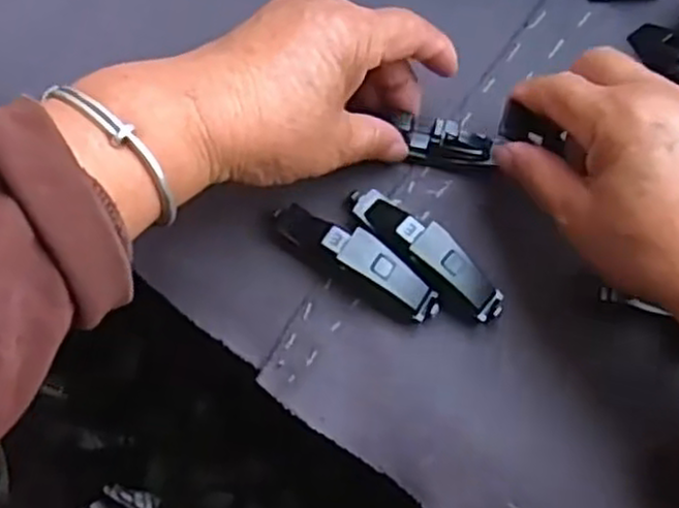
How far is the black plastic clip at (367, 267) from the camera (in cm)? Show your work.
Edges: (278, 209), (438, 310)
Actual size ~ 8.2 cm
Size in the image = sqrt((438 - 278)**2 + (310 - 209)**2) = 189 px
Focal length ~ 770 px
Distance from the camera = focal length * actual size / size in the image = 770 * 8.2 / 189 = 33.4 cm
